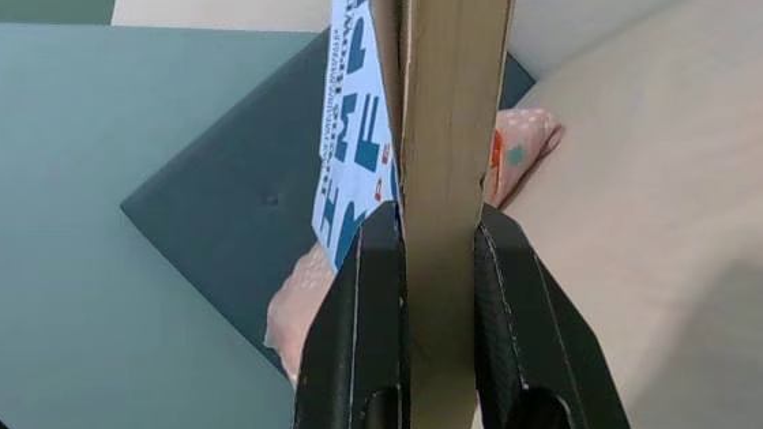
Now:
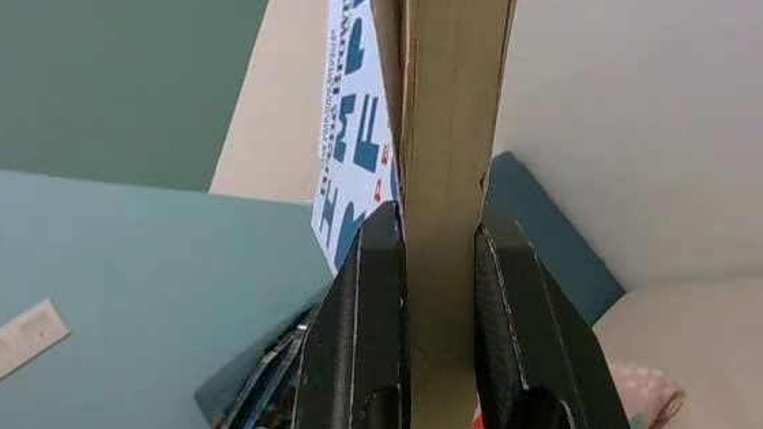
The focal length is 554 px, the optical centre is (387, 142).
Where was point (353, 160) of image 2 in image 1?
moved
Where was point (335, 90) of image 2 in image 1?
moved
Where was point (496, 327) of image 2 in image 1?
on the gripper
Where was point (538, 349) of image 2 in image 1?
on the gripper
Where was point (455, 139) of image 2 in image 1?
moved
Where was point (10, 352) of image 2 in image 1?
out of view
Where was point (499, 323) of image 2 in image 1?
on the gripper
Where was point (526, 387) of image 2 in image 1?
on the gripper
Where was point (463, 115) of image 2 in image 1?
moved
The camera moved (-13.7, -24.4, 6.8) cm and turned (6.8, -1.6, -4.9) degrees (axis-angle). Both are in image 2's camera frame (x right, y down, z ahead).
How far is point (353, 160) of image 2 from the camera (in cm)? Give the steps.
In image 1: it moved, so can't triangulate
Depth ≈ 17.5 cm
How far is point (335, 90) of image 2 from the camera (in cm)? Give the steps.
In image 1: it moved, so can't triangulate
Depth ≈ 22.0 cm
